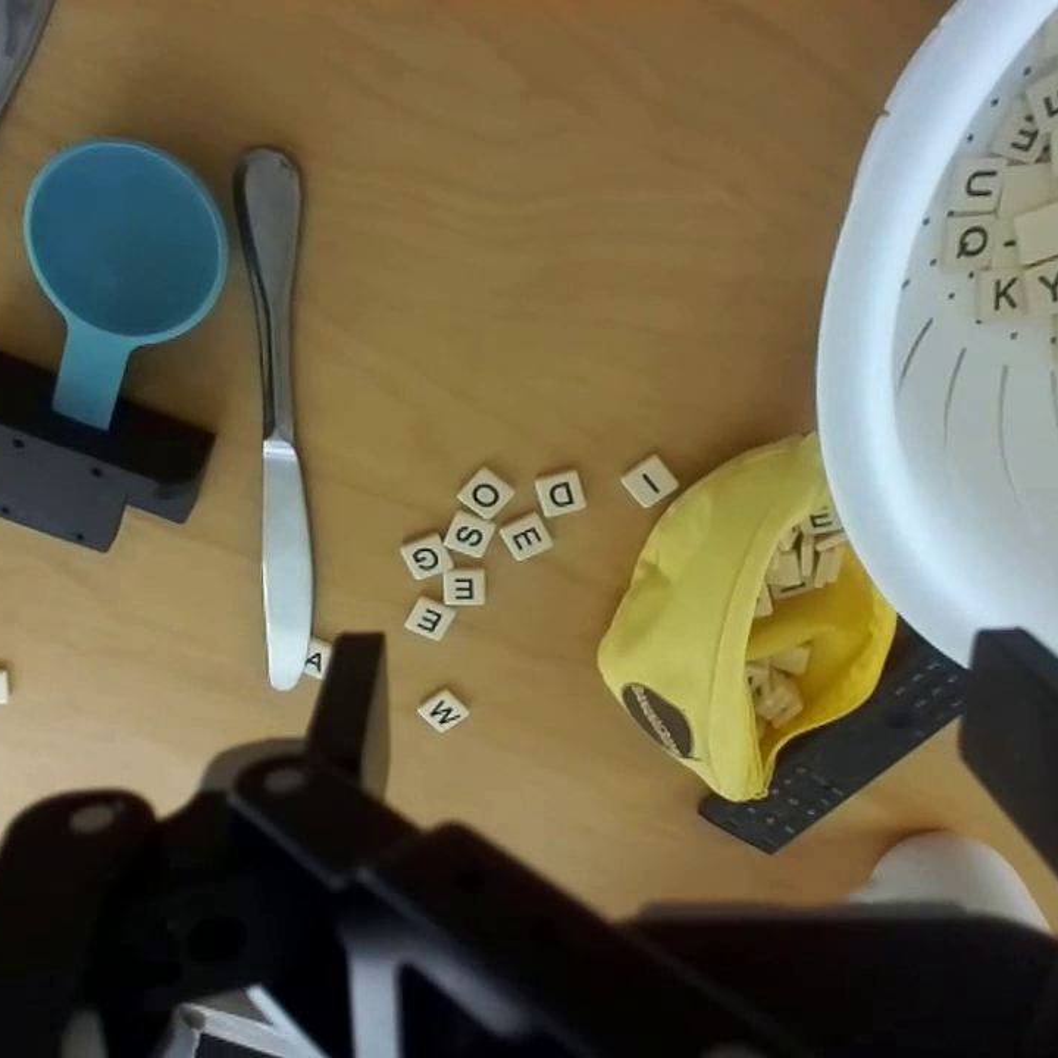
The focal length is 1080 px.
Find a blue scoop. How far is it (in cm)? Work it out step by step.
Pixel: (124, 225)
Opposite edges: (47, 293), (227, 263)
Size in pixels = √((227 - 47)² + (293 - 263)²) = 182 px
True size ≈ 6.6 cm
Distance from the camera = focal length × true size / size in pixels = 1080 × 6.6 / 182 = 39.2 cm
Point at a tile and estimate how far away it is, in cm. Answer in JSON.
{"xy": [562, 490], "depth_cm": 46.5}
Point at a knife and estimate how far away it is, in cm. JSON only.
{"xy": [268, 193], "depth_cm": 39.6}
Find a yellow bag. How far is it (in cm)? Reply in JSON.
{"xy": [685, 637], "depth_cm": 45.7}
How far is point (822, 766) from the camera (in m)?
0.526
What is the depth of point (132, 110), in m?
0.390
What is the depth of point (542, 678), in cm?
52.3
